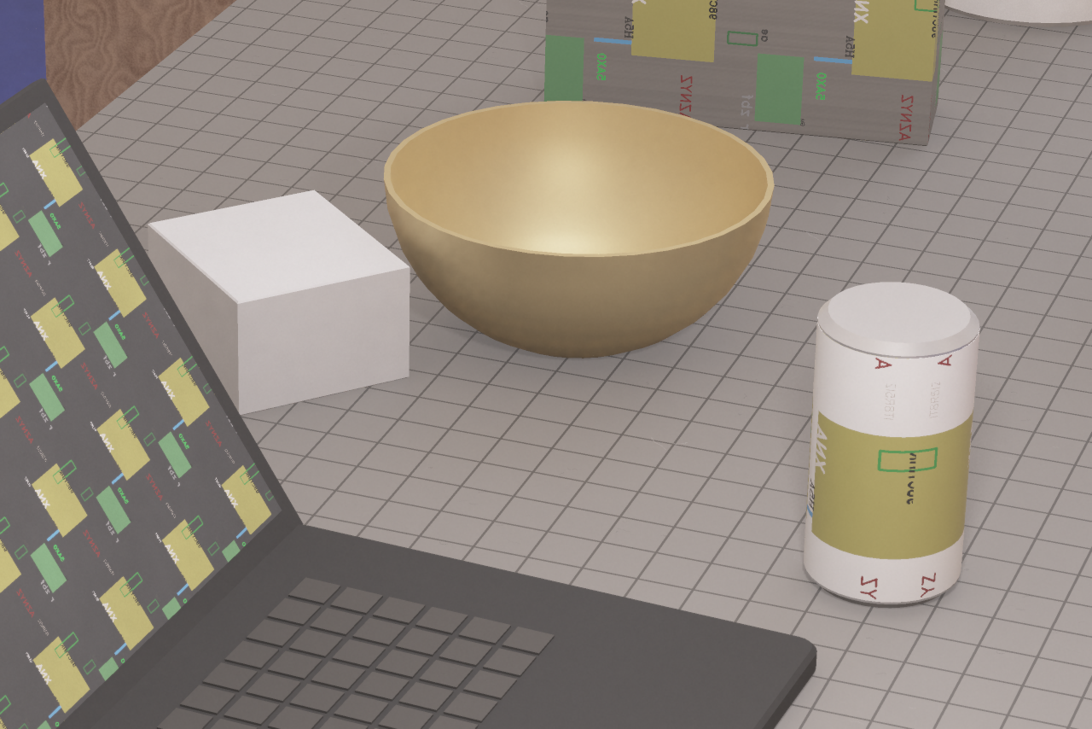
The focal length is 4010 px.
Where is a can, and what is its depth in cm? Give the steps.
Location: (890, 443)
Edges: (881, 607), (900, 282)
Apparent size = √((900 - 881)² + (607 - 282)²) = 326 px
Actual size ≈ 13.4 cm
Distance = focal length · actual size / apparent size = 4010 · 13.4 / 326 = 164.8 cm
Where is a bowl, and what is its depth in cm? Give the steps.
Location: (577, 207)
Edges: (394, 229), (764, 229)
Apparent size = 764 - 394 = 370 px
Actual size ≈ 17.0 cm
Distance = focal length · actual size / apparent size = 4010 · 17.0 / 370 = 184.2 cm
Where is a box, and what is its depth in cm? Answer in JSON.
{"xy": [287, 299], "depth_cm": 179.1}
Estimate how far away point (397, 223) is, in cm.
184.2
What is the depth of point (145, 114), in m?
2.116
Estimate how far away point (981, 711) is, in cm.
158.8
